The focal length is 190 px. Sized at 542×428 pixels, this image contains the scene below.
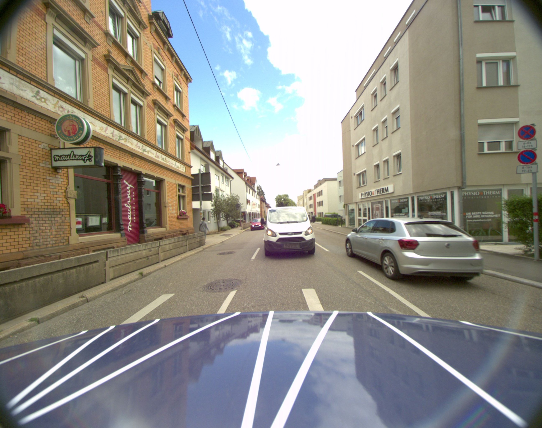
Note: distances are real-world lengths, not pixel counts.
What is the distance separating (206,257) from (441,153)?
11770 mm

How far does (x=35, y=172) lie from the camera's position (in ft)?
15.7

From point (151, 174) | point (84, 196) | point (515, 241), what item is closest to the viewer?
point (515, 241)

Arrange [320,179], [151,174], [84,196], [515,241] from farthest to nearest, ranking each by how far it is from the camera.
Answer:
[320,179] → [151,174] → [84,196] → [515,241]

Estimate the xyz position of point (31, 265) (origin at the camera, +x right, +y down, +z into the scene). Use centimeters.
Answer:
(-582, 119, 461)

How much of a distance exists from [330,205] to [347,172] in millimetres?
25145

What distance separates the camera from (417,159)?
10.2 metres

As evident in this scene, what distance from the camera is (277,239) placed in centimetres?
666

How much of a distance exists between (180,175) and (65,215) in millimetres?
6919

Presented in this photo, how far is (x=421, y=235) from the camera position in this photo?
11.9 ft

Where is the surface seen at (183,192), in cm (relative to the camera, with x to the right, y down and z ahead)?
(-586, -157, 1252)

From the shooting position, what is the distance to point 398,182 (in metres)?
11.8

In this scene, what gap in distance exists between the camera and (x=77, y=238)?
5979mm

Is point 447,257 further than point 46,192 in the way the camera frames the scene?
No

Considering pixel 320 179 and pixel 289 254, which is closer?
pixel 289 254

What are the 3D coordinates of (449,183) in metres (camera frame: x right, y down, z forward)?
(7.77, -1.42, 8.34)

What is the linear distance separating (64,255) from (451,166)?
1425cm

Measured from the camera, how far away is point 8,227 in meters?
4.20

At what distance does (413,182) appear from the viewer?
34.5ft

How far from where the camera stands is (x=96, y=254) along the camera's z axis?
20.5 feet

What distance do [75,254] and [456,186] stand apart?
1400 cm

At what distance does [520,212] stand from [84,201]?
574 inches

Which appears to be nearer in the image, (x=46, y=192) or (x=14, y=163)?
(x=14, y=163)
